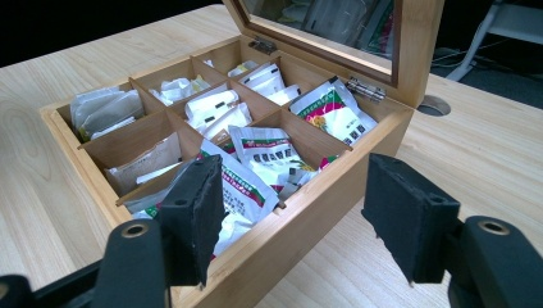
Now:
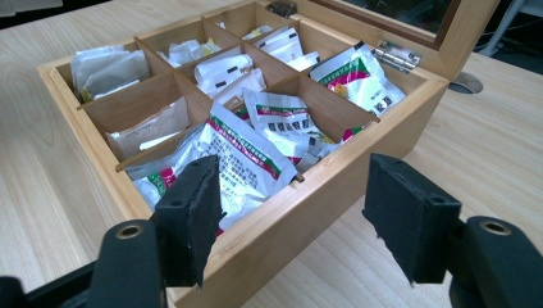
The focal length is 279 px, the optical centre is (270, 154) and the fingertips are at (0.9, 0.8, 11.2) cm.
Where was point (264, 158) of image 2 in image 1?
[250, 188]
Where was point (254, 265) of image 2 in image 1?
[244, 286]
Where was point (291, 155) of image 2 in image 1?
[274, 184]
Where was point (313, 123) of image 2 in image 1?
[295, 152]
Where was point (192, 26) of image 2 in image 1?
[182, 64]
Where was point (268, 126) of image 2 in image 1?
[253, 158]
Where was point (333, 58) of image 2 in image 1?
[310, 92]
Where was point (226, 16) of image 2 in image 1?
[212, 53]
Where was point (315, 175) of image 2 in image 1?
[296, 201]
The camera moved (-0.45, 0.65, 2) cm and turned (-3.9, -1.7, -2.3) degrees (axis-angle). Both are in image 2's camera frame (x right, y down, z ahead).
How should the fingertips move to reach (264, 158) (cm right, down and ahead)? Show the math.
Same point in image 1: (250, 188)
Lens distortion: small
Without the rotation = (250, 188) rotated by (3.9, 1.7, 2.3) degrees = (257, 168)
Parallax in y = 168 - 158 = 10 px
Pixels from centre = 168 - 154 = 14 px
Depth = (focal length × move down - pixels from centre × move ahead) / parallax = (279 × 0.65 - 14 × 2) / 10 = (181.35 - 28) / 10 = 153.35 / 10 = 15.3 cm
Right of the camera = (x - centre x) × depth / focal length = (264 - 270) × 15.3 / 279 = -0.3 cm
Down from the camera = (y - centre y) × depth / focal length = (158 - 154) × 15.3 / 279 = 0.2 cm
From the fingertips = (right, down, depth) - fingertips = (-0.3, 0.2, 15.3) - (0.9, 0.8, 11.2) = (-1.2, -0.6, 4.1) cm
If I closed now, would that point be between the fingertips? no
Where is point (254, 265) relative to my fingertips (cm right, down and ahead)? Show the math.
Same point in image 1: (244, 286)
Lens distortion: small
Without the rotation = (244, 286) rotated by (3.9, 1.7, 2.3) degrees = (248, 262)
Parallax in x = 248 - 254 = -6 px, too small to triangulate
Depth by eye ≈ 14.5 cm
Right of the camera = (x - centre x) × depth / focal length = (254 - 270) × 14.5 / 279 = -0.8 cm
Down from the camera = (y - centre y) × depth / focal length = (265 - 154) × 14.5 / 279 = 5.8 cm
From the fingertips = (right, down, depth) - fingertips = (-0.8, 5.8, 14.5) - (0.9, 0.8, 11.2) = (-1.7, 5.0, 3.3) cm
If I closed now, would that point be between the fingertips? no
